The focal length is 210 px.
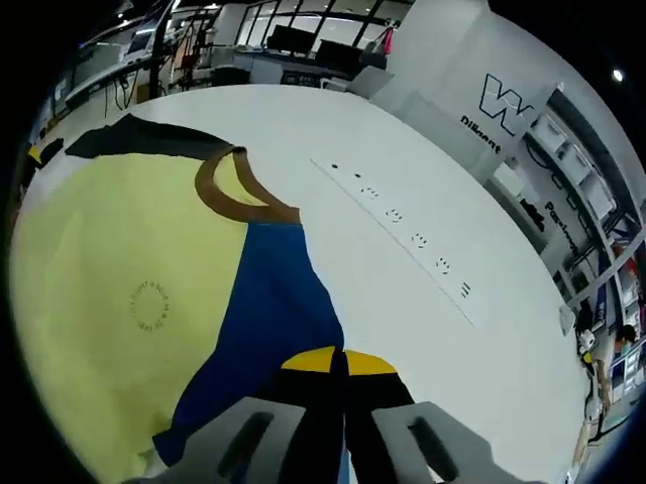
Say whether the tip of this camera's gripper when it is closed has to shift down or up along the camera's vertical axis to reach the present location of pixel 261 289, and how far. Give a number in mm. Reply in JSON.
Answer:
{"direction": "up", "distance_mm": 30}

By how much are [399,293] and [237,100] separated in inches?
18.87

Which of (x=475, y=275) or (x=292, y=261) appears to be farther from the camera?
(x=475, y=275)

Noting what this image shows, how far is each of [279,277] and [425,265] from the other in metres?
0.154

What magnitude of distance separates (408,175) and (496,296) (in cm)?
24.8

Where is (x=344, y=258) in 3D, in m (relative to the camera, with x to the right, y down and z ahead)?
(0.008, 0.005, 0.182)

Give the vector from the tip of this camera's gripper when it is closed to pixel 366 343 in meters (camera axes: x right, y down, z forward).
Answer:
(0.011, 0.011, 0.015)

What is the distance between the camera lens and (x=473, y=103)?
4.718ft

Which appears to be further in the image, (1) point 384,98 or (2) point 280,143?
(1) point 384,98

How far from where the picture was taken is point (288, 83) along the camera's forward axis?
1.455m

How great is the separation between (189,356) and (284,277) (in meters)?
0.084

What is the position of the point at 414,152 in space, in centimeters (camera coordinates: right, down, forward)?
(19.2, -24.4, 45.5)

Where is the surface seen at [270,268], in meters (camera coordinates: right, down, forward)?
(-0.046, 0.012, 0.145)

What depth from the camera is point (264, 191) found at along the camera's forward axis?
192mm

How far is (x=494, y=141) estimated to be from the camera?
1.514 metres

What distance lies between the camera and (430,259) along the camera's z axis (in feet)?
0.737

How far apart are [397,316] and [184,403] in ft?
0.552

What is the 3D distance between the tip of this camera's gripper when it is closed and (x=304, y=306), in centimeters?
3.9

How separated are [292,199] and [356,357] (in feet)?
0.526

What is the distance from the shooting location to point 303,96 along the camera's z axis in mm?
469

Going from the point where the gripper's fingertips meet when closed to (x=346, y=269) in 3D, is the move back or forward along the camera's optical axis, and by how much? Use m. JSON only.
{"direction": "forward", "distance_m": 0.048}

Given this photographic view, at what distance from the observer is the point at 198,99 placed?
0.300 m

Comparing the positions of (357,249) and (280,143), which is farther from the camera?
(280,143)

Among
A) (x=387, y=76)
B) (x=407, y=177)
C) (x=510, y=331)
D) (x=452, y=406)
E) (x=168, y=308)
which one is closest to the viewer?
(x=168, y=308)

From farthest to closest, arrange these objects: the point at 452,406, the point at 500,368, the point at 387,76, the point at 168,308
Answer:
the point at 387,76 > the point at 500,368 > the point at 452,406 > the point at 168,308

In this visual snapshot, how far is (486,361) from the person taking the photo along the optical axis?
16.7 cm

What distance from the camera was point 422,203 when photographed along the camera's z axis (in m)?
0.298
